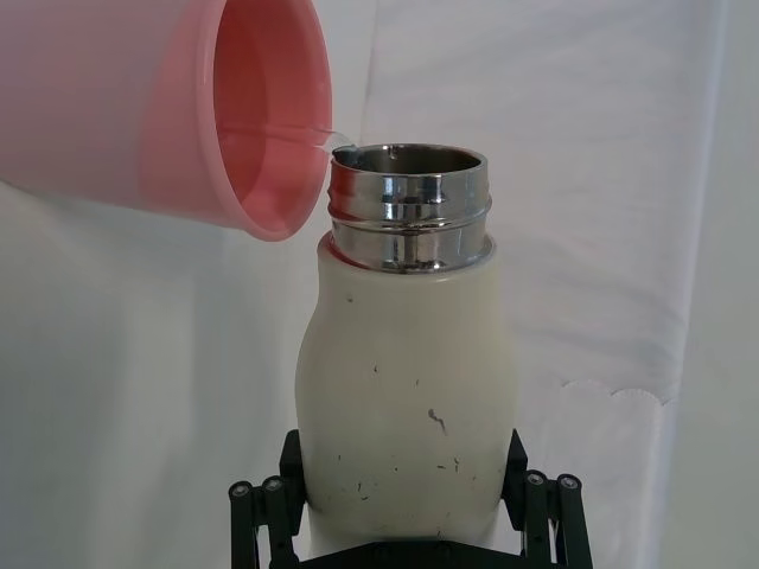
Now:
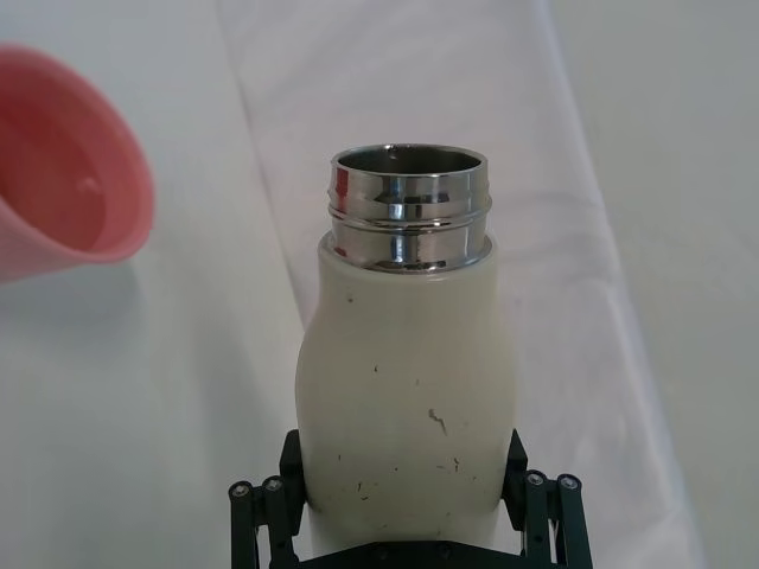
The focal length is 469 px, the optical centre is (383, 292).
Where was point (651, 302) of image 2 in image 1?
[691, 437]
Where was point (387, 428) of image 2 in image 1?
moved
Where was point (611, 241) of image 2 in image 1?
[679, 363]
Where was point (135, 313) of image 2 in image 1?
[210, 260]
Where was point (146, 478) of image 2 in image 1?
[160, 440]
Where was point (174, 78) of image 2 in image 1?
[323, 25]
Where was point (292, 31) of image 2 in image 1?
[447, 23]
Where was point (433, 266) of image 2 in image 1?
moved
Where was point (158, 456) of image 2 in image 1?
[178, 419]
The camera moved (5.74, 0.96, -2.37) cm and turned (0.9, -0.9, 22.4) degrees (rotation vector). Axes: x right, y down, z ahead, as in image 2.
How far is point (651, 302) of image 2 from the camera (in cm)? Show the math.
Match in image 1: (691, 437)
Lens distortion: small
Corrected for the turn = (691, 437) rotated by (-0.9, 0.9, -22.4) degrees = (736, 315)
Disparity in x = 736 − 651 = 85 px
Pixels from centre = 736 − 383 = 353 px
Depth = (focal length × move right − pixels from centre × move ahead) ÷ disparity = (469 × 5.74 − 353 × (-2.37)) ÷ 85 = (2692.06 − (-836.61)) ÷ 85 = 3528.67 ÷ 85 = 41.5 cm
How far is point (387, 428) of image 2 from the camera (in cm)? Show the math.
Match in image 1: it moved, so can't triangulate
Depth ≈ 12.2 cm
